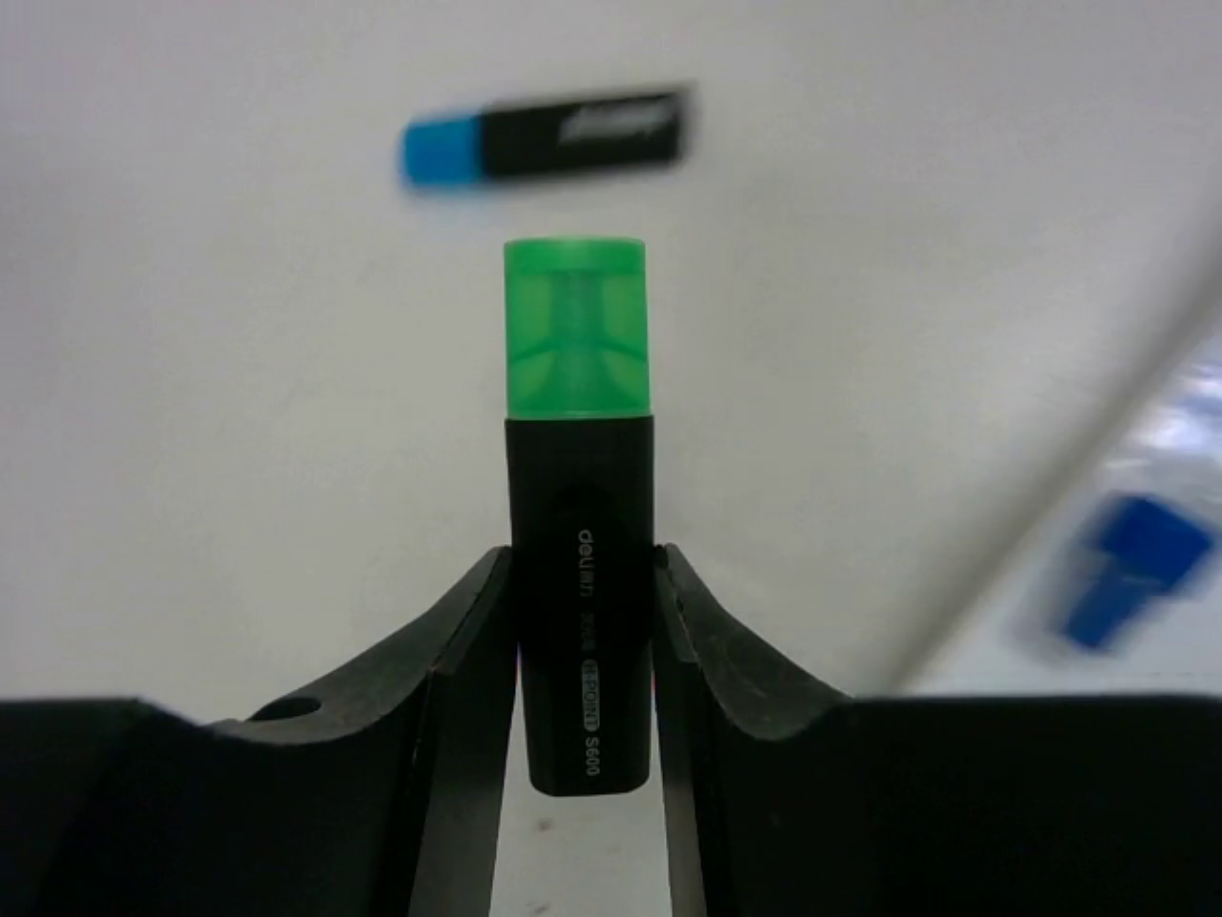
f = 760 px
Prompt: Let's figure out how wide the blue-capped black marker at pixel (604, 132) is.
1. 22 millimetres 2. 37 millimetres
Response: 1

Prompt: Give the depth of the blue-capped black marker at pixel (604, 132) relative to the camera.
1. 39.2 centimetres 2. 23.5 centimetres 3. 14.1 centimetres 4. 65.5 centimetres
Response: 2

